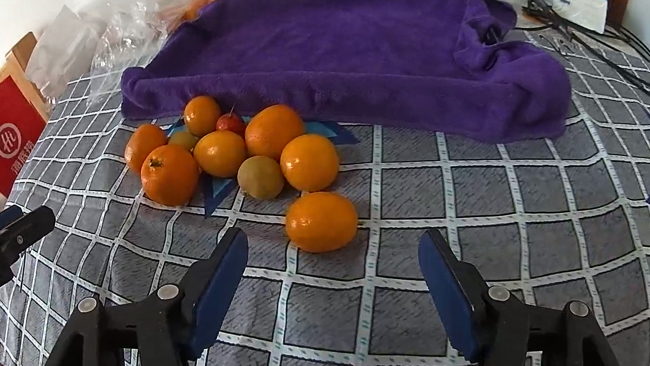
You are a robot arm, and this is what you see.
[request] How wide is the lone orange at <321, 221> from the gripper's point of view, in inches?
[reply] Maybe 1.4in.
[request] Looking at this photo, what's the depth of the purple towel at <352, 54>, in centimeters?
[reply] Around 26.4cm.
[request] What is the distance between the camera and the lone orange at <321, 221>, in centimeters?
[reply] Depth: 14.1cm.
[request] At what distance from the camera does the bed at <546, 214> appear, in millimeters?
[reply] 141mm or so.
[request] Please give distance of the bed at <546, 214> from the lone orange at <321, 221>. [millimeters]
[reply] roughly 131mm
